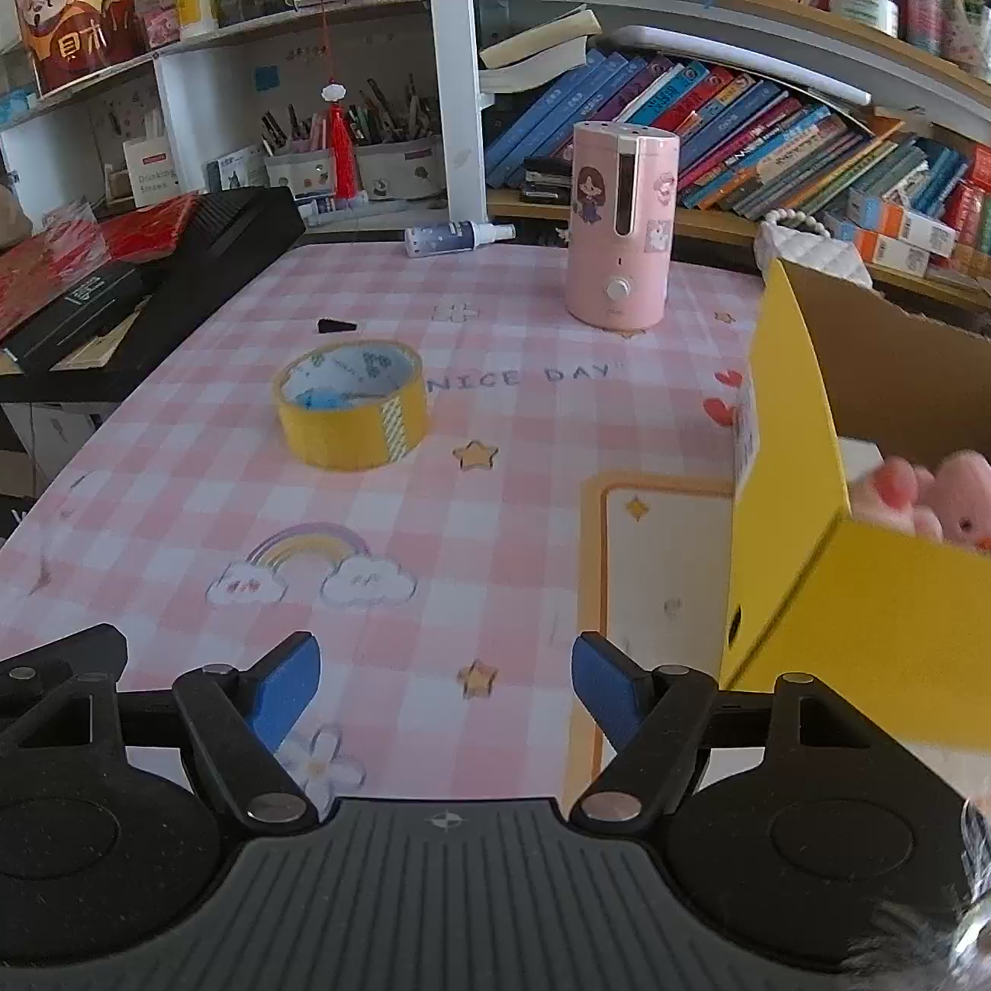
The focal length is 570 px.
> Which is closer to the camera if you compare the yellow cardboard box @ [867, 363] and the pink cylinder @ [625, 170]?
Going with the yellow cardboard box.
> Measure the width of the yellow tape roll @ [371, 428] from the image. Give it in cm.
About 8.6 centimetres, judging by the image.
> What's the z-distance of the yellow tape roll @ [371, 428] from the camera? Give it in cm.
Its depth is about 30.9 centimetres.
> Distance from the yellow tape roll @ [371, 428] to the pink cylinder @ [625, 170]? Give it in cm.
Best guess: 25.2 centimetres.
